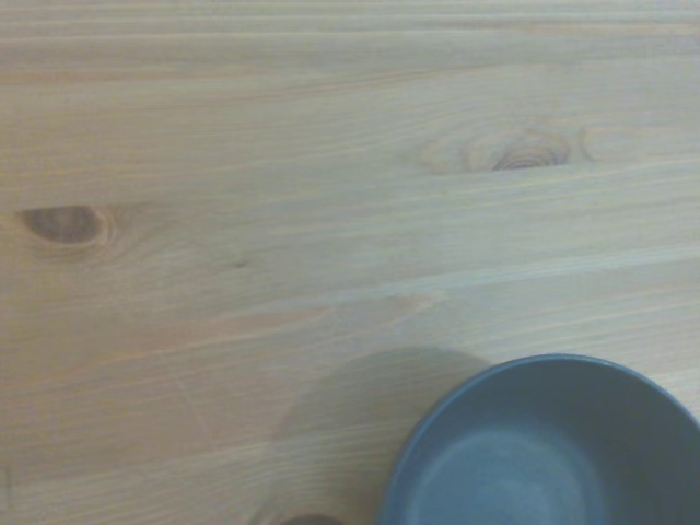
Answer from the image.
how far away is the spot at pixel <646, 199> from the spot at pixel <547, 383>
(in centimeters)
Close to 11.0 centimeters.
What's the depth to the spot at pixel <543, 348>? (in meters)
About 0.274 meters.
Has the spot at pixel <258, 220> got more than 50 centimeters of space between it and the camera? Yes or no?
No.
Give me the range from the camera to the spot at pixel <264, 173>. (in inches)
The spot at pixel <264, 173> sits about 10.3 inches away.
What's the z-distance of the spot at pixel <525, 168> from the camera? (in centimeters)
About 28.6 centimeters.
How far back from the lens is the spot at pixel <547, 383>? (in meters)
Estimated at 0.238 meters.
